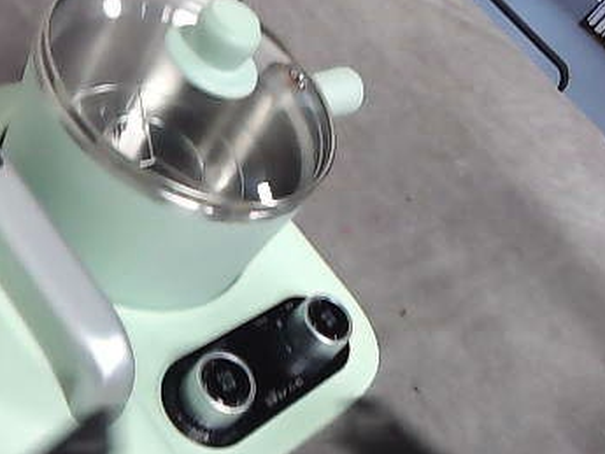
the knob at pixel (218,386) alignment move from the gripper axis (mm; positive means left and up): [+9, -130]
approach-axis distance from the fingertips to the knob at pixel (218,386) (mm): 225
